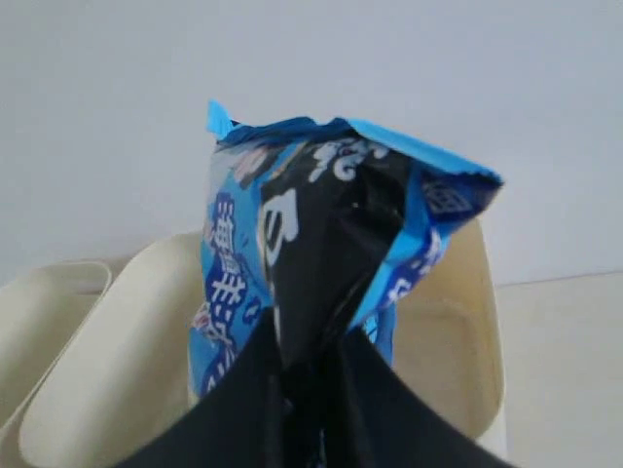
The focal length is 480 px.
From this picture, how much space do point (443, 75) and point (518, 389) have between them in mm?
277

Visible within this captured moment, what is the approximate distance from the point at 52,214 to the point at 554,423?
0.548 m

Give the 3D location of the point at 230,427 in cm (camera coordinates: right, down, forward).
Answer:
(-1.1, 3.0, 6.8)

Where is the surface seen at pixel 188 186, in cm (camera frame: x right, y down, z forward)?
(-12.5, -2.8, 49.6)

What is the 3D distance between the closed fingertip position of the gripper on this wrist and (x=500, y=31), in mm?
318

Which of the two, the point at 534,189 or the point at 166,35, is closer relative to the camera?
the point at 166,35

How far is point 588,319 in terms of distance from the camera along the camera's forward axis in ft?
1.480

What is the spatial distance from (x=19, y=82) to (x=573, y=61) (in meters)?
0.471

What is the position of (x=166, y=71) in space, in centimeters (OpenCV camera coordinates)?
(-12.3, -12.2, 41.6)

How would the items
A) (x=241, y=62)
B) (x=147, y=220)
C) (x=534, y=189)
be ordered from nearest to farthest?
(x=241, y=62) < (x=534, y=189) < (x=147, y=220)

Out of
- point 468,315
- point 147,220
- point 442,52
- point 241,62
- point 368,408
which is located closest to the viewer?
point 368,408

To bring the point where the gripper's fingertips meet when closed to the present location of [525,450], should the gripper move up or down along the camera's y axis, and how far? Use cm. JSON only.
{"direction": "down", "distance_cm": 15.6}

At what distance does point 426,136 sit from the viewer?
0.417 meters

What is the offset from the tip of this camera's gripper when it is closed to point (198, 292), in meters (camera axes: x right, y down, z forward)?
(-0.131, 0.062, 0.448)

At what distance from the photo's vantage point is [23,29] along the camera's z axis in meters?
0.411

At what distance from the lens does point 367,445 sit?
0.064 m

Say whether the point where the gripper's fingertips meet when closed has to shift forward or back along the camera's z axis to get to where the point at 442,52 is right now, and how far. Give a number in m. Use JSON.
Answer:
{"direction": "forward", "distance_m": 0.249}

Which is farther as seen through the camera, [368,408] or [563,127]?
[563,127]

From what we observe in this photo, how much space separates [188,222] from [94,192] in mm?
104

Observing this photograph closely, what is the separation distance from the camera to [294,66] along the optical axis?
39.5 centimetres

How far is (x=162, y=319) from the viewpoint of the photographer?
53.9 centimetres

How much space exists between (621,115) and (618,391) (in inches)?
8.73

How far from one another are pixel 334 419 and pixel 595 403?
1.318 feet

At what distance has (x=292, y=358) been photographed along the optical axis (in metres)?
0.083

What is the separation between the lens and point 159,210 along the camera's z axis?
1.719 feet

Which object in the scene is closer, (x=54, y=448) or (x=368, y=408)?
(x=368, y=408)

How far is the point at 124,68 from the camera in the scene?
0.421 meters
